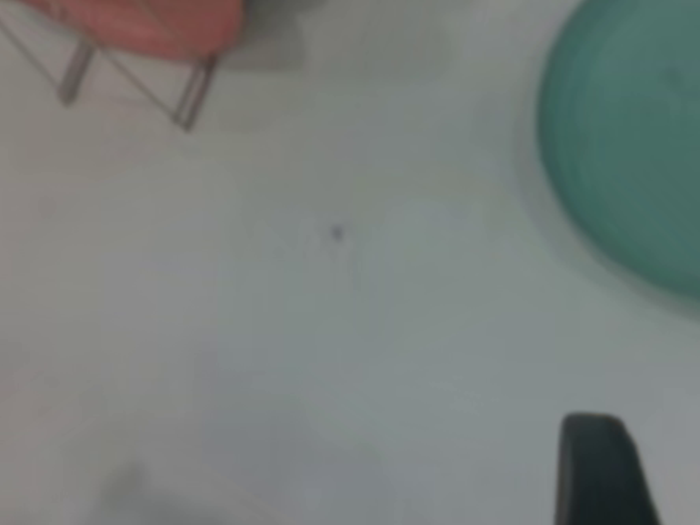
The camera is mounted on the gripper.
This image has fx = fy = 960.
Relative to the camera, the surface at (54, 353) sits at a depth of 20.2 inches.
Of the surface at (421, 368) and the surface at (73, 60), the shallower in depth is the surface at (421, 368).
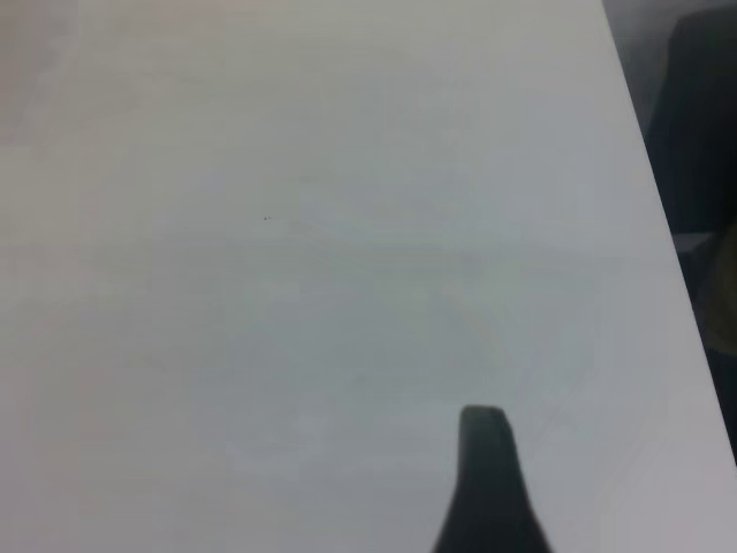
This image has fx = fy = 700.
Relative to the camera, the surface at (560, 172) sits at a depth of 22.0 inches.
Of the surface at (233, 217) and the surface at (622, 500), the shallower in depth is the surface at (622, 500).
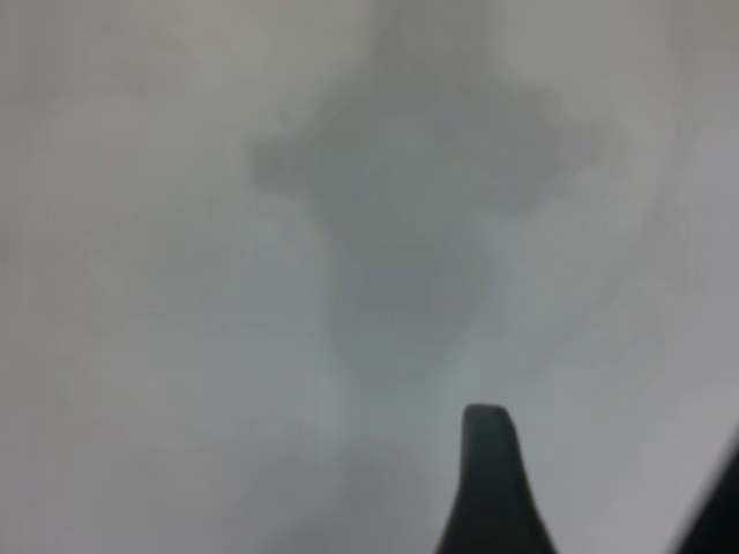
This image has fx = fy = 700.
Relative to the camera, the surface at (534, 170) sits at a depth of 13.0 inches.
